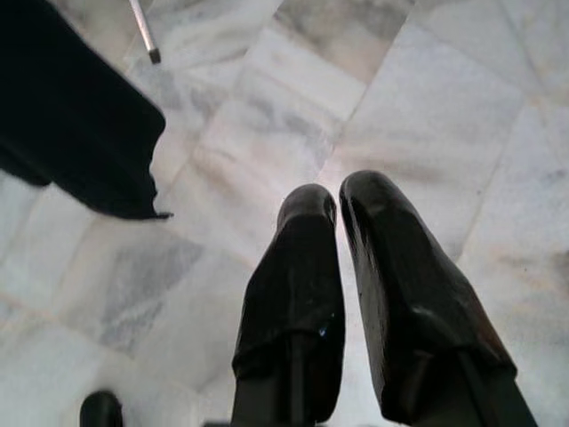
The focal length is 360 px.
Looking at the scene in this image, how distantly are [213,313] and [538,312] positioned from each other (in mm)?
601

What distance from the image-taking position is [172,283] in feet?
2.27

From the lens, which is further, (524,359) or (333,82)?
(333,82)

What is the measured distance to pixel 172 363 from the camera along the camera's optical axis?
647mm

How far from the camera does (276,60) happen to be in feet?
2.80

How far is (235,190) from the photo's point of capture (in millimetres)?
749

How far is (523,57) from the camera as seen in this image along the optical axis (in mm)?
840

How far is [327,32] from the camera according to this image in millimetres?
873

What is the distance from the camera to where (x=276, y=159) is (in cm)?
76.7

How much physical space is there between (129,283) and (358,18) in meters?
0.81

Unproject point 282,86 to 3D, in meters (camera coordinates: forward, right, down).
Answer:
(0.827, -0.011, -0.284)

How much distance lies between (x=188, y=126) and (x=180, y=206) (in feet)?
0.63

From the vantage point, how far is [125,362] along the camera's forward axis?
25.64 inches

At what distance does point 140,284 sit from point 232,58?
56.1cm

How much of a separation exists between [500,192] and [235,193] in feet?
1.80

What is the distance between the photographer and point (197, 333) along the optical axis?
2.167 feet

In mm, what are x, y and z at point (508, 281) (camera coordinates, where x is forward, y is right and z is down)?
(672, 421, 138)

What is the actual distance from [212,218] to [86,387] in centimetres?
38.3

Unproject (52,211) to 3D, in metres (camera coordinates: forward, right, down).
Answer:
(0.752, -0.503, 0.006)
